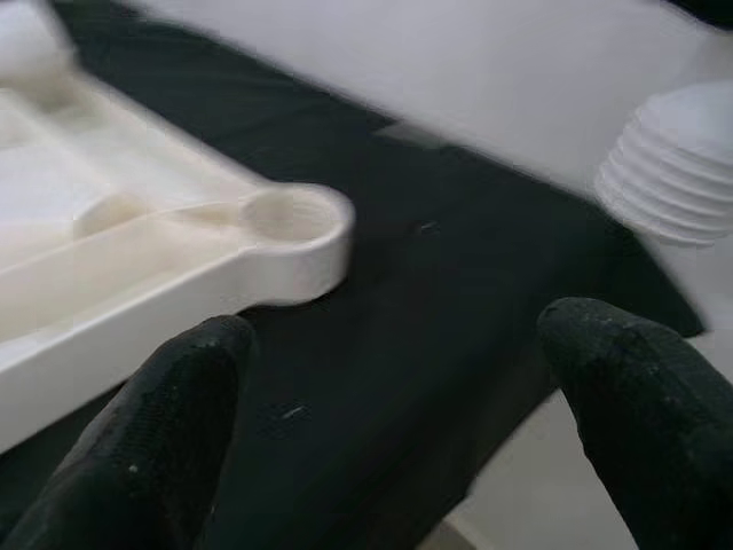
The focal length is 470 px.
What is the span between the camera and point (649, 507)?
67 mm

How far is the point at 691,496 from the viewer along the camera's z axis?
2.37 inches

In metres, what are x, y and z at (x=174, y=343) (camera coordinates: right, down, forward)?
(-0.034, 0.012, 0.080)

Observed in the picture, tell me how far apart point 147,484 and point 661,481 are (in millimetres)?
70

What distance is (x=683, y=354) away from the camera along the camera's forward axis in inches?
2.79

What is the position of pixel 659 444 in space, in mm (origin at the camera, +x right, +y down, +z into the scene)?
(41, 24, 66)

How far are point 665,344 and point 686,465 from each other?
1.9 cm

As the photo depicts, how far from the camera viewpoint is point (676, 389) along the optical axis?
66 millimetres

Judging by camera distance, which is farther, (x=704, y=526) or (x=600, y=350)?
(x=600, y=350)

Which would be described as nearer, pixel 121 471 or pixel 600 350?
pixel 121 471

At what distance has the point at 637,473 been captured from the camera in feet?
0.23

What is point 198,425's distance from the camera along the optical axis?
72mm

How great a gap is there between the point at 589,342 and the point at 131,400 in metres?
0.07

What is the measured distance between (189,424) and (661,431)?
0.223 ft

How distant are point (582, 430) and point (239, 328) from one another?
2.69 inches

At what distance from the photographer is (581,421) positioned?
8.5 centimetres

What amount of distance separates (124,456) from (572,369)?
0.07 meters

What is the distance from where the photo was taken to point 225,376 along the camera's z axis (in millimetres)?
83

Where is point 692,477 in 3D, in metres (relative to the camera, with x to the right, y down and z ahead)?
(0.041, 0.026, 0.060)

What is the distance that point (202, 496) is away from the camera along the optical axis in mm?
73
